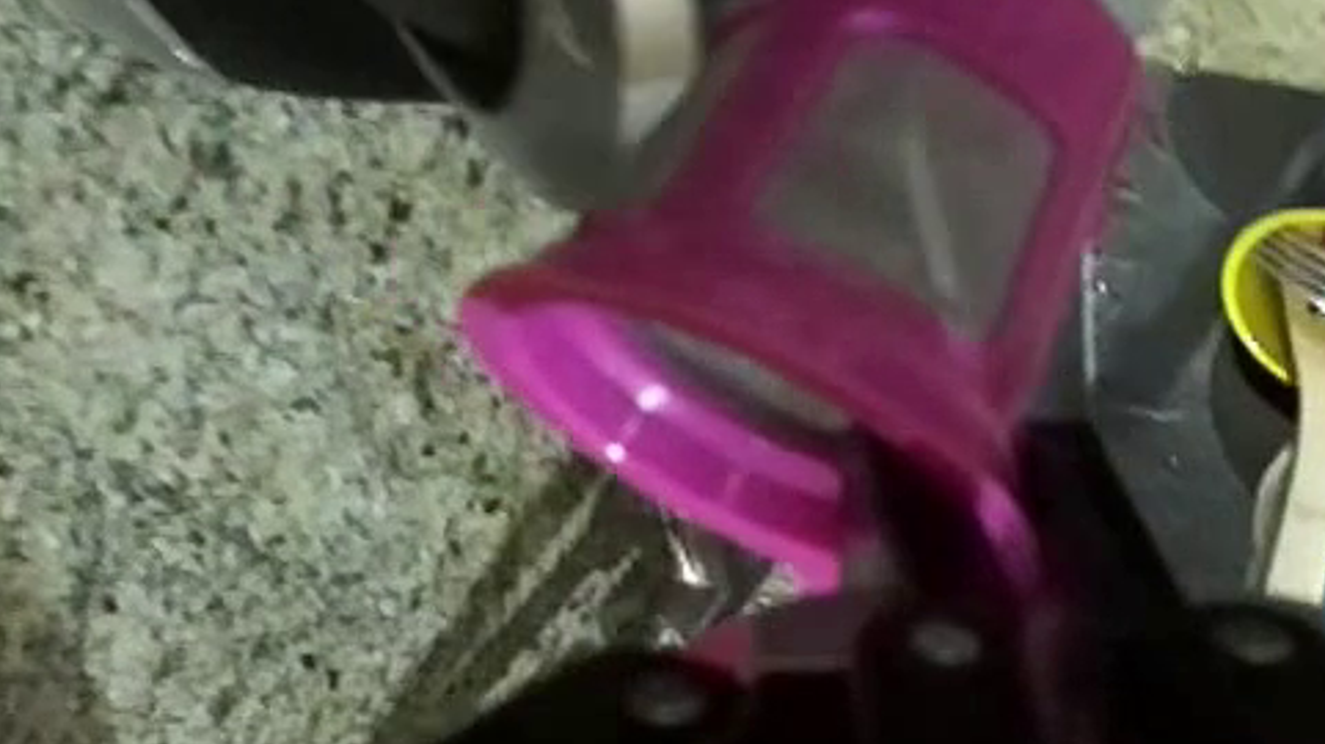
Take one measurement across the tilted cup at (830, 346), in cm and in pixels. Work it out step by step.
Actual size ≈ 5.9 cm
Edge pixels: (673, 516), (1122, 31)
Size in pixels = sqrt((1122 - 673)^2 + (516 - 31)^2) = 661 px
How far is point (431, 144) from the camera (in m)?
0.718
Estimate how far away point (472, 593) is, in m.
0.816
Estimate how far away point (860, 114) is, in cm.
16.5
